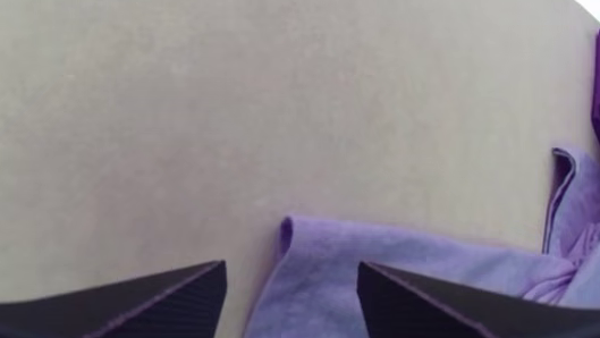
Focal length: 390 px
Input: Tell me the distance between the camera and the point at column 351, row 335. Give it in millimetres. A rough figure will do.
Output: The point at column 351, row 335 sits about 158 mm away.
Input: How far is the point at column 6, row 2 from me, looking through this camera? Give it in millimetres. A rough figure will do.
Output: Roughly 94 mm.
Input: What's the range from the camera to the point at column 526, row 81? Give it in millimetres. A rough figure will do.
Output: Maybe 249 mm.
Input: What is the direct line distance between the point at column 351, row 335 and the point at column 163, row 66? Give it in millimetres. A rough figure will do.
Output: I'd say 131 mm.
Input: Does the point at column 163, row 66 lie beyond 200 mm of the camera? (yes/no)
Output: No
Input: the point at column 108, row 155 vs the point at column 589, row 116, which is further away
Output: That would be the point at column 589, row 116.
